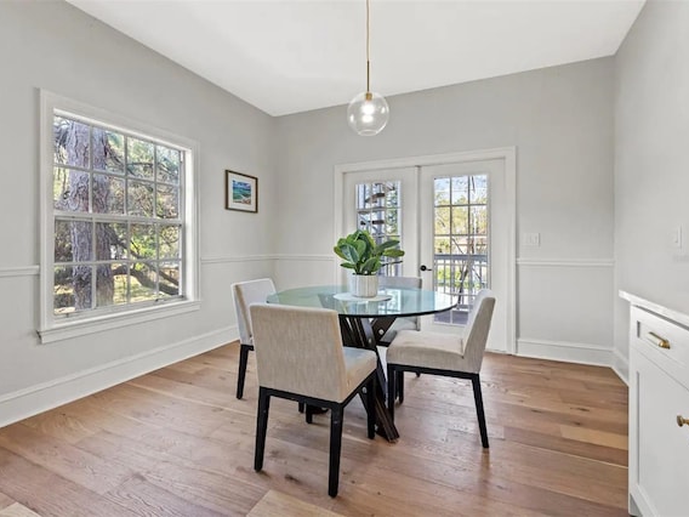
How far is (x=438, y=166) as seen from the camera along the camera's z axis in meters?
3.76

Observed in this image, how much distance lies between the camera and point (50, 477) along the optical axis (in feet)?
5.10

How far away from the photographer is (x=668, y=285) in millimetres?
2100

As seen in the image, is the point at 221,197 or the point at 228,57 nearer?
the point at 228,57

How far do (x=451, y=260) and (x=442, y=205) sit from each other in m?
0.57

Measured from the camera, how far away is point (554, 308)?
3.37m

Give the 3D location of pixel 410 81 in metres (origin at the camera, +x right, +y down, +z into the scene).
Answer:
(0.63, -1.71, 3.53)

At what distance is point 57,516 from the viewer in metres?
1.34

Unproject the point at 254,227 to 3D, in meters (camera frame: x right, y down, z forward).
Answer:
(-1.05, -0.36, 4.13)

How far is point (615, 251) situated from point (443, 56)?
2182mm

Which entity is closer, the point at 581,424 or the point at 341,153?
the point at 581,424

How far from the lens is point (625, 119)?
9.39 feet

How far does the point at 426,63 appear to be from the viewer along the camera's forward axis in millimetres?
3173

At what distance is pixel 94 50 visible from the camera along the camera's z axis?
8.06ft

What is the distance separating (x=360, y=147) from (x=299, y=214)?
42.4 inches

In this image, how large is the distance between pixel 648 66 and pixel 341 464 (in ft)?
9.97

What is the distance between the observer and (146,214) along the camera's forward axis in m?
2.95

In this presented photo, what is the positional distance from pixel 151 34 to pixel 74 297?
6.67 ft

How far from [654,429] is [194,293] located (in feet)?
10.5

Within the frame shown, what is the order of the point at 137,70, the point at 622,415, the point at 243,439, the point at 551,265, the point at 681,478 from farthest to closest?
1. the point at 551,265
2. the point at 137,70
3. the point at 622,415
4. the point at 243,439
5. the point at 681,478

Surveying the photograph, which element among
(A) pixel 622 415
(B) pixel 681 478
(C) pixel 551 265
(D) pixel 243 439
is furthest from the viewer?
(C) pixel 551 265

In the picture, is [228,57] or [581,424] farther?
[228,57]

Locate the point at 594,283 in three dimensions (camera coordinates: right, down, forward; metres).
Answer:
(2.17, 0.22, 3.24)
